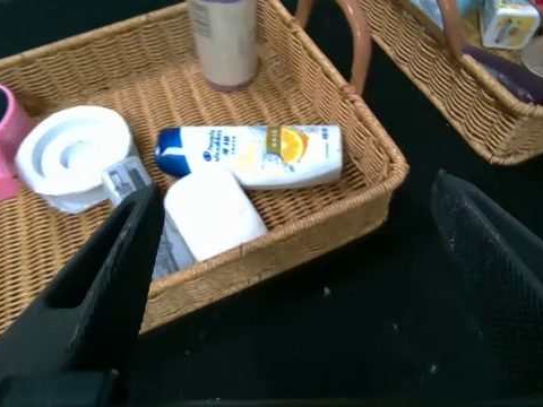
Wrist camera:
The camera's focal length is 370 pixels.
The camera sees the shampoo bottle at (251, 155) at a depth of 314 mm.
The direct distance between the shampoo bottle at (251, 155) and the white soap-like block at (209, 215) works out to 65 mm.
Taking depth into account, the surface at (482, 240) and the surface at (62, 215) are 350 mm apart.
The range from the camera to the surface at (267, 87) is 406 mm.
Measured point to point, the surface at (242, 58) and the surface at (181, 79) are 91 mm apart.
